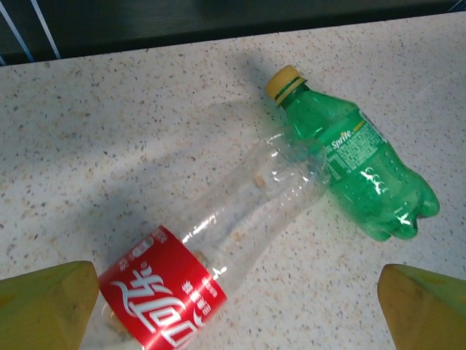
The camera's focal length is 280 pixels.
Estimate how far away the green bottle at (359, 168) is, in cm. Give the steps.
Physical size ~ 16.1 cm
Endpoints: (274, 75), (417, 231)
Size in pixels = sqrt((417 - 274)**2 + (231 - 75)**2) = 212 px
Distance from the camera = focal length * physical size / size in pixels = 280 * 16.1 / 212 = 21.3 cm
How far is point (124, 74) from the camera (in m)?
0.229
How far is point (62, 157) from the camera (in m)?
0.200
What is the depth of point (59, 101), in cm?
20.9
